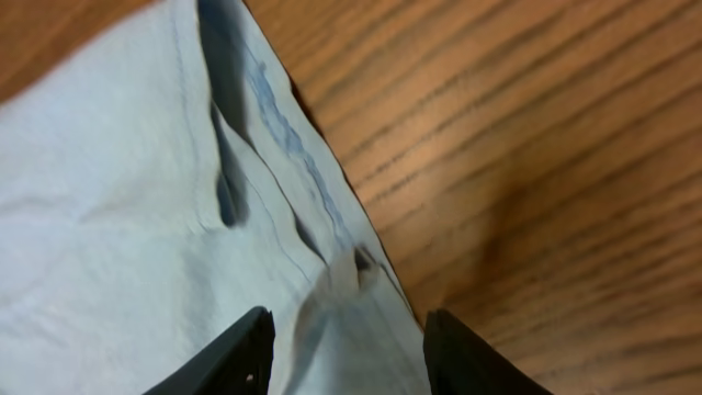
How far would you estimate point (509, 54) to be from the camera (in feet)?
0.35

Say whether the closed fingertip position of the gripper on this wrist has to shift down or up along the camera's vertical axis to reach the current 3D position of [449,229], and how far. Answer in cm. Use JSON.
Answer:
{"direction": "up", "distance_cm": 2.4}

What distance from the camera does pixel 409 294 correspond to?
123 millimetres

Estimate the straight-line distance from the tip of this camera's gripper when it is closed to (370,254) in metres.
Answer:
0.04

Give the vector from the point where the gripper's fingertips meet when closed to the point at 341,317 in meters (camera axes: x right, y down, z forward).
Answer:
(-0.002, 0.010, 0.037)

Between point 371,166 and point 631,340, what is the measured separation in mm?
94

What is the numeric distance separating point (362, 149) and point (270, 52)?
5.1cm

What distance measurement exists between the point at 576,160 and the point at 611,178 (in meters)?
0.01

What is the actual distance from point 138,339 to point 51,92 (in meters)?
0.12

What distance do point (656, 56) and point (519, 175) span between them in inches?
1.84

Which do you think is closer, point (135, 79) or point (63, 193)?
point (135, 79)

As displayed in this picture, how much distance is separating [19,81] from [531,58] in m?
0.23

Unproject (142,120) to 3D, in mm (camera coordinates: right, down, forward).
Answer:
(-82, -30, 142)

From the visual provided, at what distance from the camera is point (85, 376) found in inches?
6.97

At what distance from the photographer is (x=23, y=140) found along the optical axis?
0.583 ft

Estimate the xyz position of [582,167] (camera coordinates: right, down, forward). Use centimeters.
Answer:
(6.9, -0.8, 10.4)

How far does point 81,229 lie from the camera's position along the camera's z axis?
0.561 feet

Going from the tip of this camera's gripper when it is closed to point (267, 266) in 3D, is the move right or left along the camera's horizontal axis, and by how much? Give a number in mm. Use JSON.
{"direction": "left", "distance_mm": 31}

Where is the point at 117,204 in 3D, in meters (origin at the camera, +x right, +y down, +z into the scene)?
(-0.101, 0.004, 0.155)

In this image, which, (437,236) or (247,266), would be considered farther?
(247,266)

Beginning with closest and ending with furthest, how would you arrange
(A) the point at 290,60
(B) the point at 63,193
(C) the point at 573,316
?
(C) the point at 573,316, (A) the point at 290,60, (B) the point at 63,193

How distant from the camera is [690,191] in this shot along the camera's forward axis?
0.10 metres

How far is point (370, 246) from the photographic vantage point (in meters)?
0.13

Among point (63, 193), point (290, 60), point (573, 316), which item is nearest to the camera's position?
point (573, 316)

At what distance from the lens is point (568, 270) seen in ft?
0.35

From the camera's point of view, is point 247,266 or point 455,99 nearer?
point 455,99

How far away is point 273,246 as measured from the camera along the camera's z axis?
137 mm
